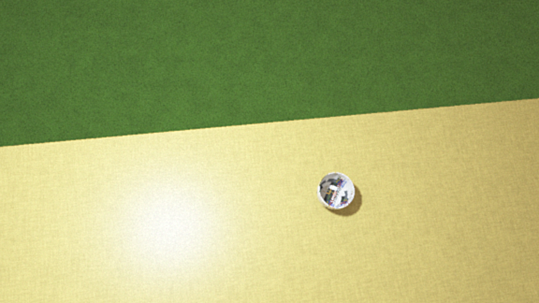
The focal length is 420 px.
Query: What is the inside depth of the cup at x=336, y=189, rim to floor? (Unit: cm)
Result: 5.3
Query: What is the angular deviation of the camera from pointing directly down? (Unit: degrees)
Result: 20
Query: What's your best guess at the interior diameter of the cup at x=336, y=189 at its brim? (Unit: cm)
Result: 7.3
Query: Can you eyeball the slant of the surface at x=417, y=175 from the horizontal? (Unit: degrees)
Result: 0
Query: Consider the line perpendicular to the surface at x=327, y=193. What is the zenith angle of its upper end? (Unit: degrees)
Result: 0
